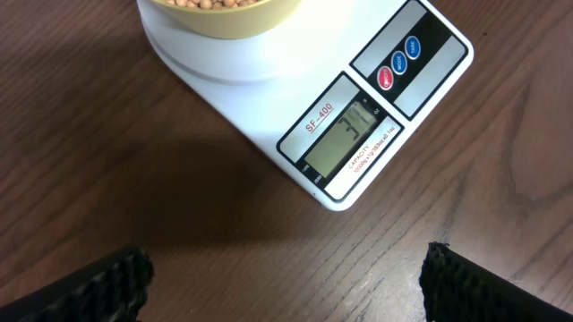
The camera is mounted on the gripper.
| the display overall length (m) | 0.050 |
| the display width across (m) | 0.019 |
| measured depth of the scale (m) | 0.188 |
